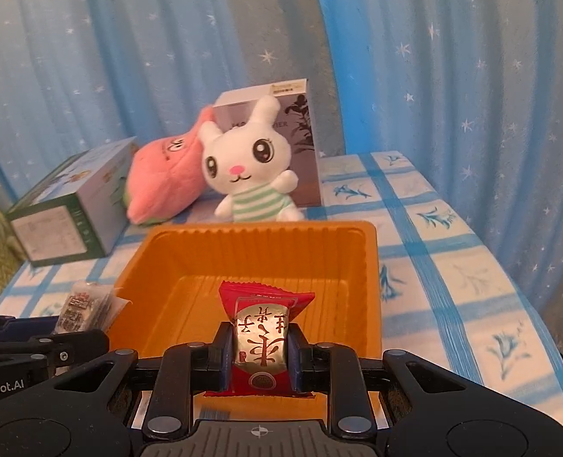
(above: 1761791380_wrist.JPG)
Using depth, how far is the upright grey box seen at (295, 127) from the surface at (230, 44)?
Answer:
12.1 inches
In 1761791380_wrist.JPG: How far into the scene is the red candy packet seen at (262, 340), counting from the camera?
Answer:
4.6 inches
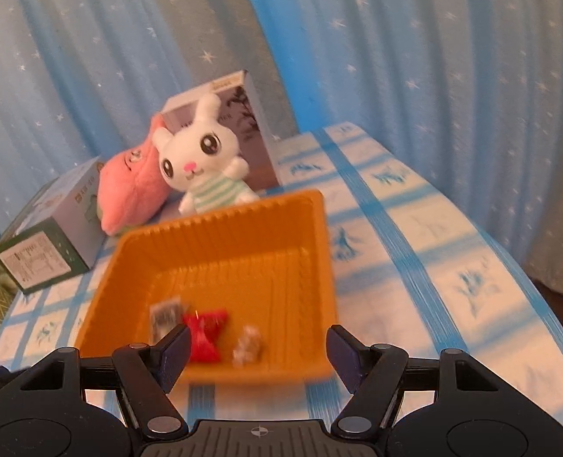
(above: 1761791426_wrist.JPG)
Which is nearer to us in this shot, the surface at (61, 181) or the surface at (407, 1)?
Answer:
the surface at (407, 1)
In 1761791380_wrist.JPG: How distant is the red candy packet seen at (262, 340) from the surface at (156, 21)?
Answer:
28.5 inches
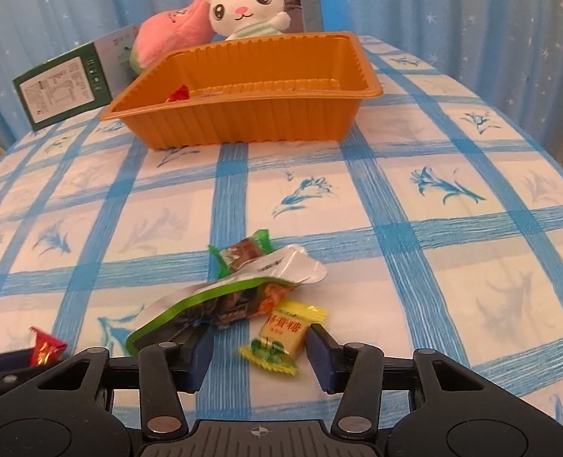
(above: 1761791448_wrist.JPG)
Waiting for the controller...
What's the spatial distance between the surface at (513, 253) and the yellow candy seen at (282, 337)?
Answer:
6.8 inches
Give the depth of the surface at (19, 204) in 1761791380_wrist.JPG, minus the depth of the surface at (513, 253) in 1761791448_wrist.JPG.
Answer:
10.2 inches
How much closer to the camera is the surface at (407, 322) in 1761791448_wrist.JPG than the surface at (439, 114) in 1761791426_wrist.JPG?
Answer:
17.5 inches
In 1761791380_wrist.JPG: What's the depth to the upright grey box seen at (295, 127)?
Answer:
17.2 inches
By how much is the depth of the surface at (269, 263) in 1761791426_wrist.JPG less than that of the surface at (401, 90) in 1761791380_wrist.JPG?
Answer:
7.6 inches
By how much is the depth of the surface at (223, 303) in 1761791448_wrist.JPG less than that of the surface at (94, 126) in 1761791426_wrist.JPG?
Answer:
22.0 inches
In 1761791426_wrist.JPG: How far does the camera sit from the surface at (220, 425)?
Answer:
2.1 inches
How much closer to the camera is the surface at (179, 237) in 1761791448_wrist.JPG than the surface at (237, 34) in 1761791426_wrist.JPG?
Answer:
12.2 inches
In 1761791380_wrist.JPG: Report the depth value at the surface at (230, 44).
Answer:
23.1 inches
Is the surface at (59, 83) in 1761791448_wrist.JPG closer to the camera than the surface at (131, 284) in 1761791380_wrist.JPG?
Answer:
no
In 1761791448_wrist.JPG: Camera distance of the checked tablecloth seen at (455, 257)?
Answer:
7.6 inches
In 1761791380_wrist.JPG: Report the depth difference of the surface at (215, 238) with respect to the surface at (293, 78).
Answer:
-7.7 inches
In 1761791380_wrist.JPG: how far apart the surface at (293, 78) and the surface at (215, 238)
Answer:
14.5 inches
